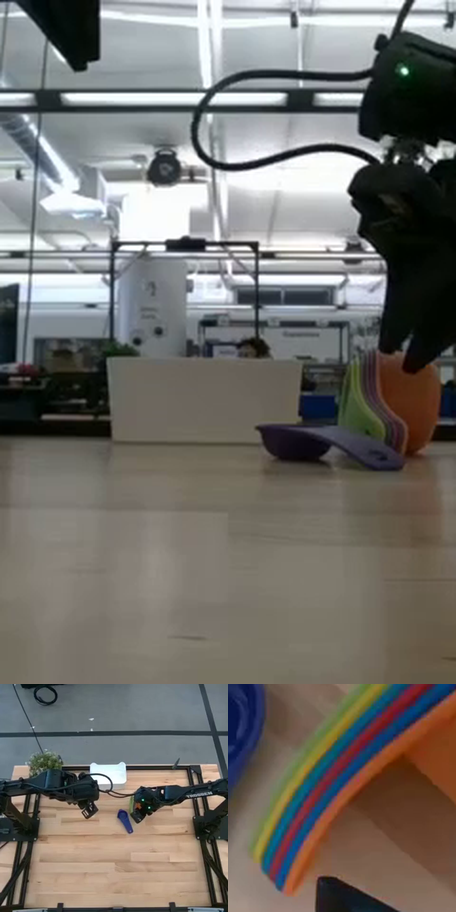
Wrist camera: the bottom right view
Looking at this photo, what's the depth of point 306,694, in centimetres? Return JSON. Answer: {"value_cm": 17.6}
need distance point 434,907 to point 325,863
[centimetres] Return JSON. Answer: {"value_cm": 4.0}
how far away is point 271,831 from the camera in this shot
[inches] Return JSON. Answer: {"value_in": 5.8}
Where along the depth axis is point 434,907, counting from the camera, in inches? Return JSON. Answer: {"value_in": 6.7}
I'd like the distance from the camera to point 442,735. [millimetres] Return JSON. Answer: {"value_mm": 116}
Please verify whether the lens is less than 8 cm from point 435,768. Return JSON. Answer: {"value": false}
